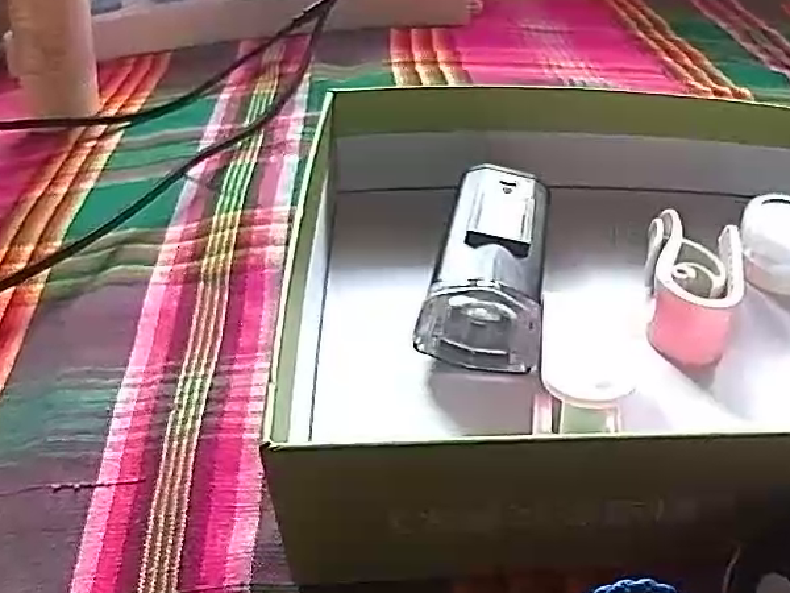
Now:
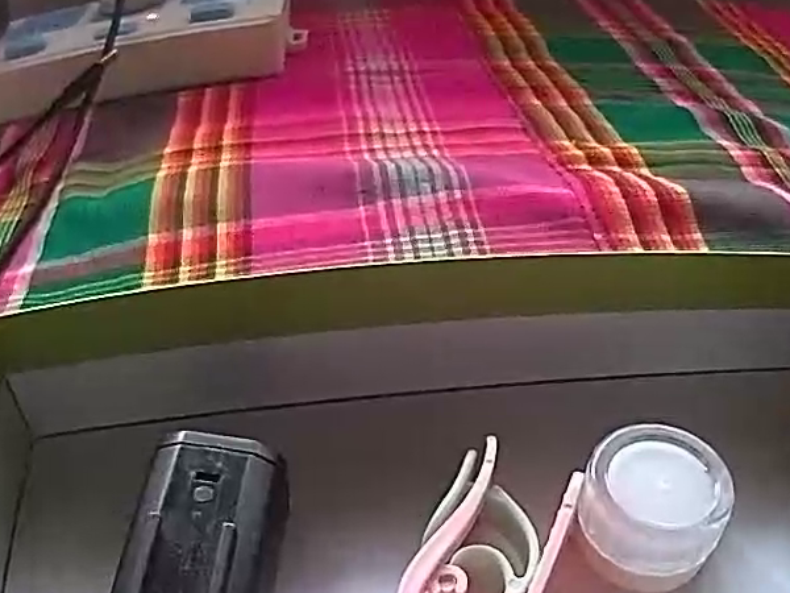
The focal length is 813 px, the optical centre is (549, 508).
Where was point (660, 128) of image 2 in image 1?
[763, 81]
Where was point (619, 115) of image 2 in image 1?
[731, 71]
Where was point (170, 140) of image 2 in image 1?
[392, 55]
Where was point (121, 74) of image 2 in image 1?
[343, 10]
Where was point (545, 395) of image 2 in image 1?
[704, 200]
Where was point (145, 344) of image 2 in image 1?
[447, 126]
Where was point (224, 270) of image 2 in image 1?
hidden
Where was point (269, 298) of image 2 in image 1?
[537, 104]
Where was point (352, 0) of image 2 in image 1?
out of view
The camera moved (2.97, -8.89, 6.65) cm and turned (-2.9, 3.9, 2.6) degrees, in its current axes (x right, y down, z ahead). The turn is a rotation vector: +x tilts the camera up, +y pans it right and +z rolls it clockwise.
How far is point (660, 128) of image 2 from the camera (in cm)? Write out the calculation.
Same point in image 1: (763, 81)
Lens distortion: too large to triangulate
Depth by eye ≈ 27.7 cm
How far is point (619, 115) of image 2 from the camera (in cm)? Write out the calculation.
Same point in image 1: (731, 71)
Lens distortion: too large to triangulate
Depth by eye ≈ 28.1 cm
